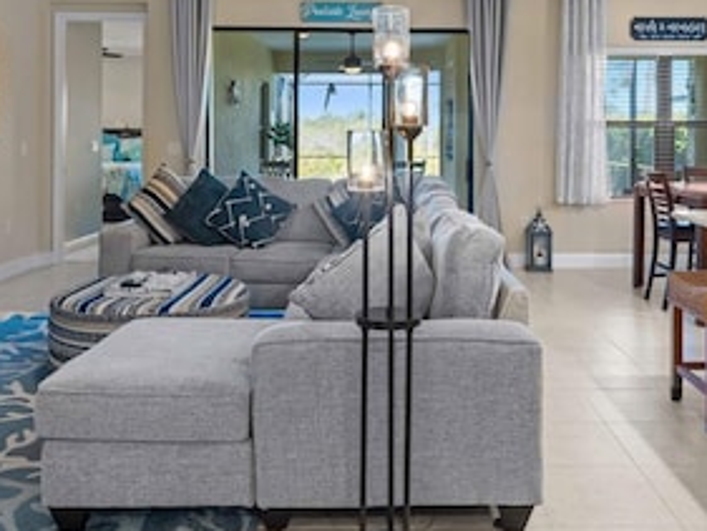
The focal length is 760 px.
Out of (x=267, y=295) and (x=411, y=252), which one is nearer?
(x=411, y=252)

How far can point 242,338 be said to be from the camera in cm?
285

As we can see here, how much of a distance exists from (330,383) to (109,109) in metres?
9.69

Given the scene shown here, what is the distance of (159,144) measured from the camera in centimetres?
734

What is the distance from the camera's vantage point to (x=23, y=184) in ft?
22.9

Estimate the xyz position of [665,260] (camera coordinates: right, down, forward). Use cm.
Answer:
(294, -8, 707)

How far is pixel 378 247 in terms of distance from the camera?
2.61m

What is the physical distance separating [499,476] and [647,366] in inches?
83.1

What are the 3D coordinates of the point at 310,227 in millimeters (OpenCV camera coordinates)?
(-300, -305, 5564)

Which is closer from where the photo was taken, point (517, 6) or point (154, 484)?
point (154, 484)

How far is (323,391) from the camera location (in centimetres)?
243

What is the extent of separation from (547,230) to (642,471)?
14.4ft

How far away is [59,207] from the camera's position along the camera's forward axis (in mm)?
7329

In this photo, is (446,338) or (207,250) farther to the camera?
(207,250)

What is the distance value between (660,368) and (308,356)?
254 centimetres

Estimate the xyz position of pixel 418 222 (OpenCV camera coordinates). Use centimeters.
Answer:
(28, -19, 313)

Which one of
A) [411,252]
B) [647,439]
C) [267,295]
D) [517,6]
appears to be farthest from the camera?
[517,6]

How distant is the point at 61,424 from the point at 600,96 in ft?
19.7

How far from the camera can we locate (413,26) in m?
7.14

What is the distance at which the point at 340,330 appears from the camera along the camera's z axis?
2430 millimetres

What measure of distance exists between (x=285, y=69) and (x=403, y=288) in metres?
5.30

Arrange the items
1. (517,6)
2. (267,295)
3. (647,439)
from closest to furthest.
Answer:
(647,439) → (267,295) → (517,6)

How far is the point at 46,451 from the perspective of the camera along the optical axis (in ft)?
8.18
